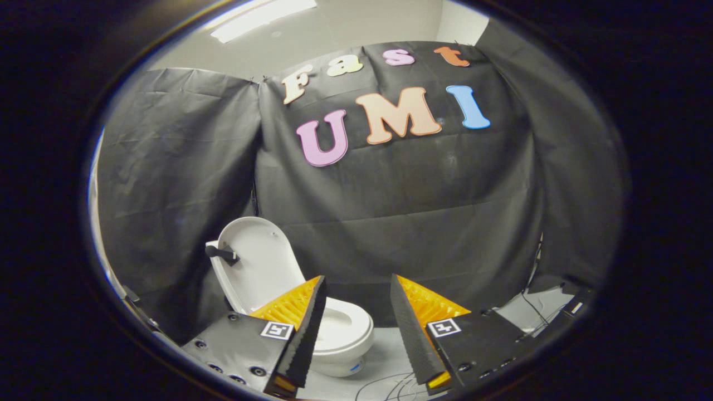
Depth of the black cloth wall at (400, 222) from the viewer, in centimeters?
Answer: About 81.1 centimeters from the camera.
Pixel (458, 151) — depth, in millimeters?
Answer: Close to 696 millimeters.
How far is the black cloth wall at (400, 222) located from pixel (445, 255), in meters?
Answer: Estimated: 0.289 meters.
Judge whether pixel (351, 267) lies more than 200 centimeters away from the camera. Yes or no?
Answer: no
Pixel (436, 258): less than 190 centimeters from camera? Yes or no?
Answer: yes
